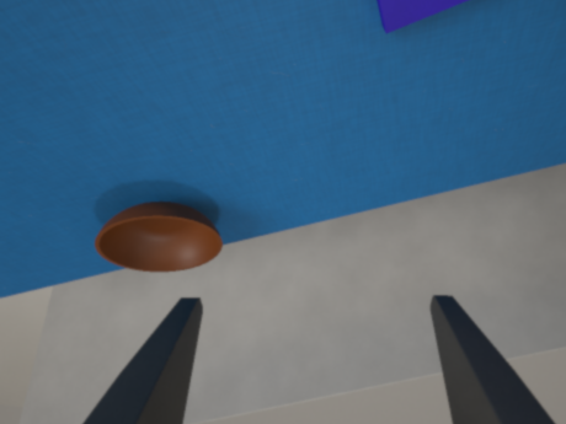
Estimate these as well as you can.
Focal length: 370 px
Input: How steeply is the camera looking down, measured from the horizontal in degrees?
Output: 32 degrees
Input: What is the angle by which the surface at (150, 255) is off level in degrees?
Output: 57 degrees
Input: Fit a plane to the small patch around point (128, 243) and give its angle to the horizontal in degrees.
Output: 51 degrees
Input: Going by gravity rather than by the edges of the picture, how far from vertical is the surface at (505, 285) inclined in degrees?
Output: 0 degrees
